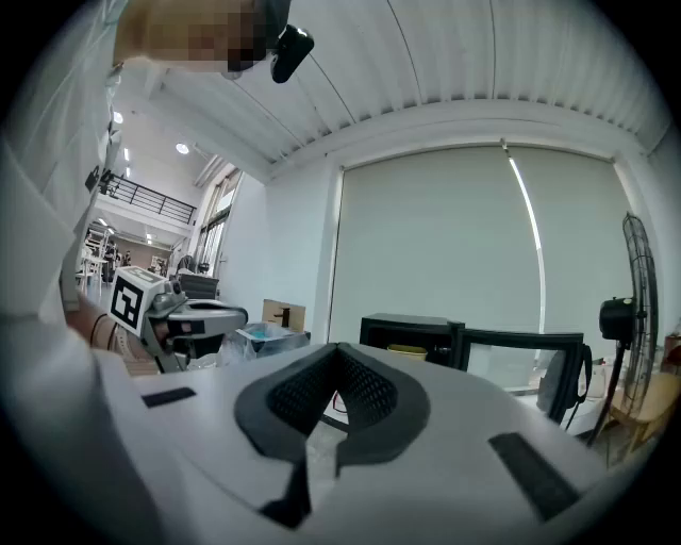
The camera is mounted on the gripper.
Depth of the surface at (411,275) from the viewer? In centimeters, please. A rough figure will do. 122 centimeters.
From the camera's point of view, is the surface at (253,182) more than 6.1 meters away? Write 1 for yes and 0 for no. 0
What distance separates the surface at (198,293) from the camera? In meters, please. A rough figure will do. 1.56 meters.
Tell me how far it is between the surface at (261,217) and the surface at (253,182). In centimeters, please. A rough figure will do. It's about 107 centimeters.
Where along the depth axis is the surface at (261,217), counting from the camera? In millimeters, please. 2052 millimeters, roughly.
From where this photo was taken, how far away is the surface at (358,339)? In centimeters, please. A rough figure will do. Somewhere near 133 centimeters.
